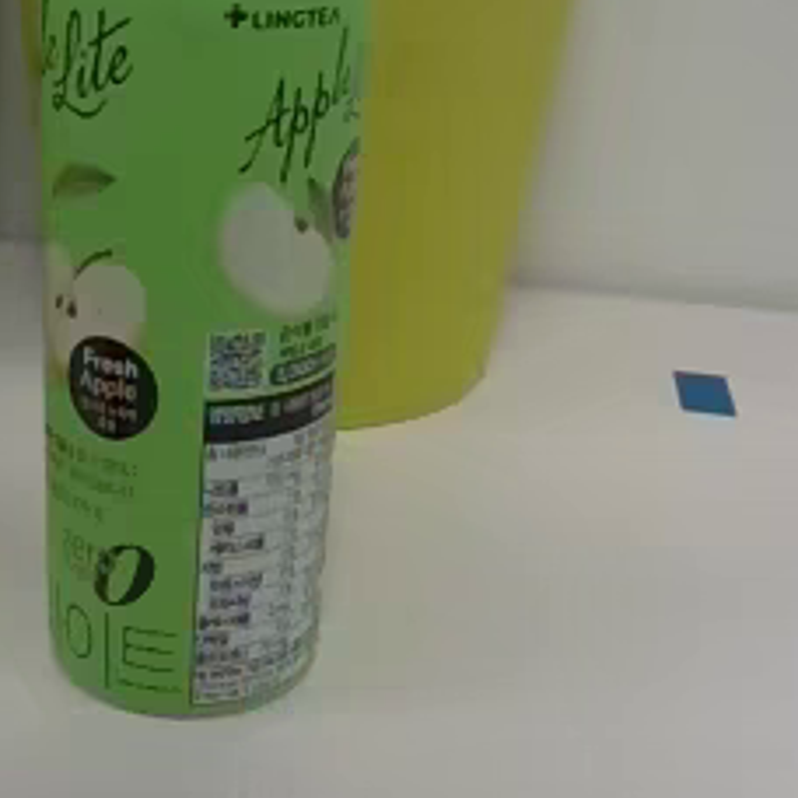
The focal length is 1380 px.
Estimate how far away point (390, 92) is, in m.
0.387
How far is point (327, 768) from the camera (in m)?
0.297
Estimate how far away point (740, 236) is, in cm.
56.4
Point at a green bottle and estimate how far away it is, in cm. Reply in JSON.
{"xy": [201, 22], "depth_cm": 23.2}
